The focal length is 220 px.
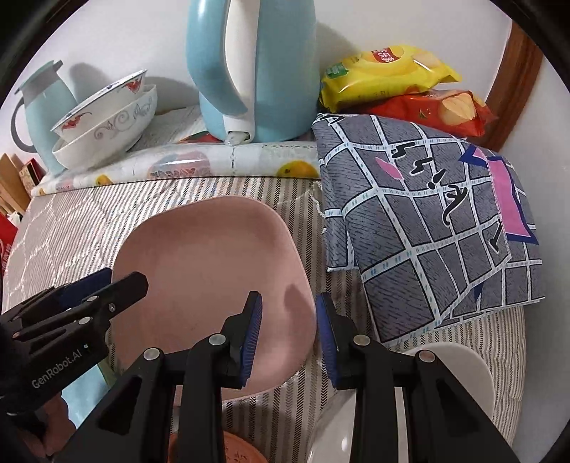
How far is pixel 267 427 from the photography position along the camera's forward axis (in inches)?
4.32

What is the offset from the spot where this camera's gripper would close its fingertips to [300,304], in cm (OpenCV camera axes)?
(0.6, 0.2, 0.3)

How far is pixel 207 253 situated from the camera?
16.0 cm

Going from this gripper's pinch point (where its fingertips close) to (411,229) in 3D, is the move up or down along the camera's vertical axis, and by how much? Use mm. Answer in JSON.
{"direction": "up", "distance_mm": 45}

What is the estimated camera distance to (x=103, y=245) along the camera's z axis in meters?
0.172

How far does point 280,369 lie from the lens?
117 millimetres

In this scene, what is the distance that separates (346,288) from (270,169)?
0.399 ft

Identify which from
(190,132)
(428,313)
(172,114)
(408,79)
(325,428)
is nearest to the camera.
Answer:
(325,428)

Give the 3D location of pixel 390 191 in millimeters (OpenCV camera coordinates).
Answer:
(66, -33, 130)

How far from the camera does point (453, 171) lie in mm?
146

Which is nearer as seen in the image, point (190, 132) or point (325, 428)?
point (325, 428)

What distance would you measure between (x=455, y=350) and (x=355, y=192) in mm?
112

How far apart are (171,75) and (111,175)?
209mm

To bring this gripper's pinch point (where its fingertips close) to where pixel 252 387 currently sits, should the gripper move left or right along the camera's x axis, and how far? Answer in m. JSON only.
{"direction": "left", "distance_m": 0.023}

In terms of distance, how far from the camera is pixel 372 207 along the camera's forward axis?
0.122m

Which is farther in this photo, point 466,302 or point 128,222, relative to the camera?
point 128,222

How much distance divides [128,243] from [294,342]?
143mm

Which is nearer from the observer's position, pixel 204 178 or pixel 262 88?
pixel 262 88

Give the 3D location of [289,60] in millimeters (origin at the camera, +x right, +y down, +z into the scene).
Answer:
(0, -169, 151)

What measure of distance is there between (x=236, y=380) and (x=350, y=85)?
274mm

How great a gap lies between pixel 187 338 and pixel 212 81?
0.184 meters

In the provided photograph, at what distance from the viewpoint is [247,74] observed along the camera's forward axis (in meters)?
0.147

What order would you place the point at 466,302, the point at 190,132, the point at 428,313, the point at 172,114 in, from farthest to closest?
1. the point at 172,114
2. the point at 190,132
3. the point at 466,302
4. the point at 428,313

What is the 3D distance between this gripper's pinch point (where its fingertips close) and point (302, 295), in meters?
0.009

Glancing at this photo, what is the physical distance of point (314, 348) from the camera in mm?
139

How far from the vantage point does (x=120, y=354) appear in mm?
100

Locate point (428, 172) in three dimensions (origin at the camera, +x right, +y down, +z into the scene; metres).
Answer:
(0.115, -0.058, 0.149)
